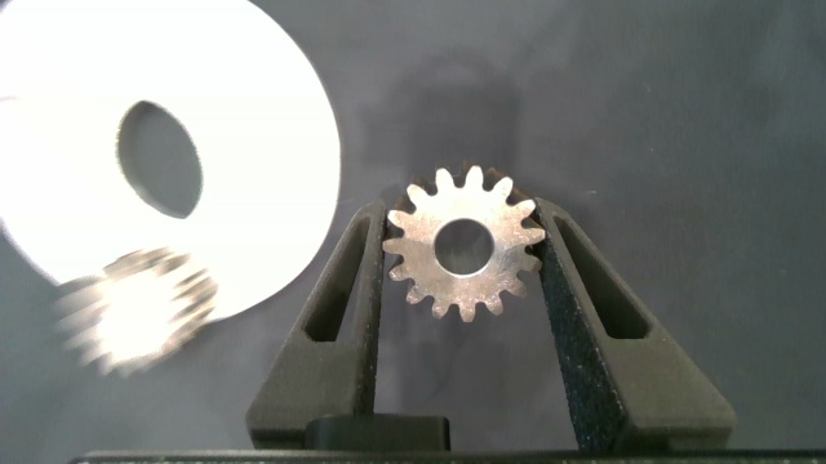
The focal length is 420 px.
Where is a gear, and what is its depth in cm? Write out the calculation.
Position in the image: (457, 204)
Edges: (453, 303), (476, 167)
Span in pixels = sqrt((476 - 453)^2 + (303 - 167)^2) = 138 px
Real span ≈ 3.6 cm
Distance = focal length * real span / span in pixels = 420 * 3.6 / 138 = 11.0 cm
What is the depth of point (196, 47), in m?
0.155
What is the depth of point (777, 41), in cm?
14.7
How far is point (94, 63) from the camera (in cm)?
15.9
